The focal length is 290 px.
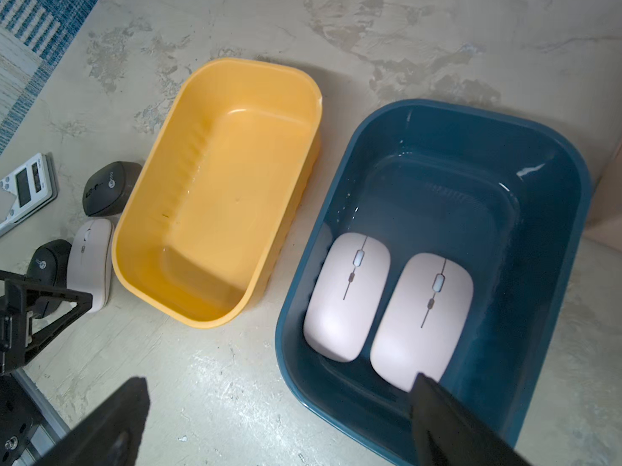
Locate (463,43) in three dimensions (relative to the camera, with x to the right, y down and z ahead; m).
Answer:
(0.162, -0.191, 0.335)

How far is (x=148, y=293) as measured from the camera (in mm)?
256

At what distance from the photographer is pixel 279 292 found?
299 mm

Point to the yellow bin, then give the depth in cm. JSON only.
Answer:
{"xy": [228, 184], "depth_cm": 33.4}

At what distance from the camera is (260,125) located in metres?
0.346

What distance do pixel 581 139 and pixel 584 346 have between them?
0.169m

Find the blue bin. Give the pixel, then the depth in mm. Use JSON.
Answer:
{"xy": [448, 162], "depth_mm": 297}

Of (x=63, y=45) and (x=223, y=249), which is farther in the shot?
(x=63, y=45)

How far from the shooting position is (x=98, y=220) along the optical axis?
345 millimetres

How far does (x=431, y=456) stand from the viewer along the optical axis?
0.090 metres

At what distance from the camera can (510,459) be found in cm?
6.8

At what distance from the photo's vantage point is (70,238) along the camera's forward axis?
360 millimetres

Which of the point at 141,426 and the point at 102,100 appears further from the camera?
the point at 102,100

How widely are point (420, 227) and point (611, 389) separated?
0.572ft

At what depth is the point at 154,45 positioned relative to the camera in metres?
0.419

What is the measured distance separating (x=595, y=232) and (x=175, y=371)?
1.310ft

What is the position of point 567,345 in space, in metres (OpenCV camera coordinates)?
(0.203, 0.084, 0.253)

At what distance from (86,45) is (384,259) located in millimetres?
575

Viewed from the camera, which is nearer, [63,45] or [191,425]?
[191,425]
